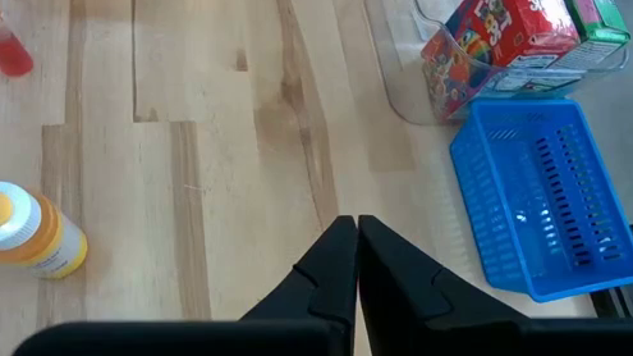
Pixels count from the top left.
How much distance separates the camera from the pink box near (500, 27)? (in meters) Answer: Approximately 0.290 m.
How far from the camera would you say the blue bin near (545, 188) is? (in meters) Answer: Approximately 0.375 m.
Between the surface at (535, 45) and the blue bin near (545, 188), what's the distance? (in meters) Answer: Approximately 0.158 m.
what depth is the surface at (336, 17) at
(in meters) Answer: Approximately 0.388 m.
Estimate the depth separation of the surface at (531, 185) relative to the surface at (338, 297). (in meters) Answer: Approximately 0.314 m.
